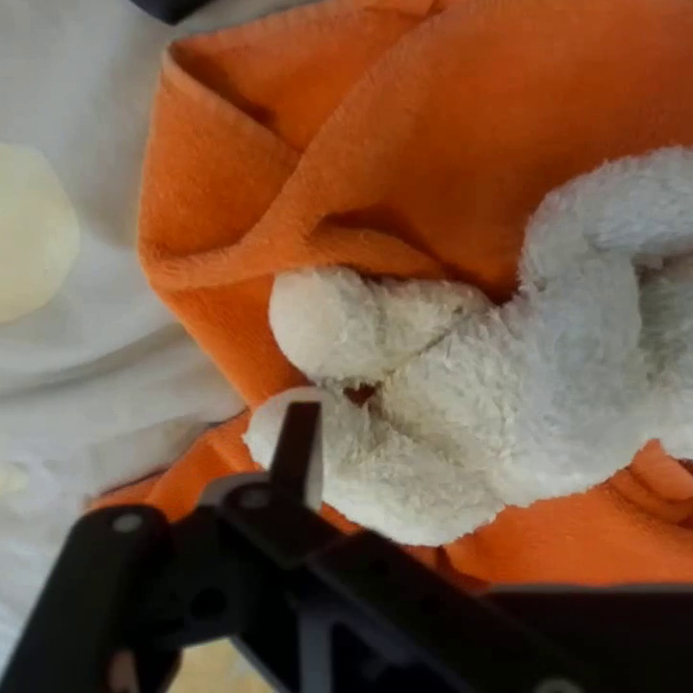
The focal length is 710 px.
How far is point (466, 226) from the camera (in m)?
0.266
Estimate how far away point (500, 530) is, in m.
0.309
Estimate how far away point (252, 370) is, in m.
0.262
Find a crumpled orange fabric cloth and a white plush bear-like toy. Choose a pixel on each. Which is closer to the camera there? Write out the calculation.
Crumpled orange fabric cloth: at (570, 88), depth ≈ 24.1 cm
White plush bear-like toy: at (579, 365), depth ≈ 21.4 cm
Depths: 21.4 < 24.1
Closer: white plush bear-like toy
